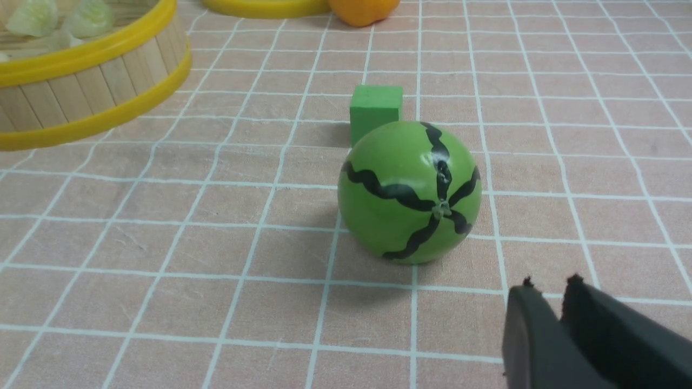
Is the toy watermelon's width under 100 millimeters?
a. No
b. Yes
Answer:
b
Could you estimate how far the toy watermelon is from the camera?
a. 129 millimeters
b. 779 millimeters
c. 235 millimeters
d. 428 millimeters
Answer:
c
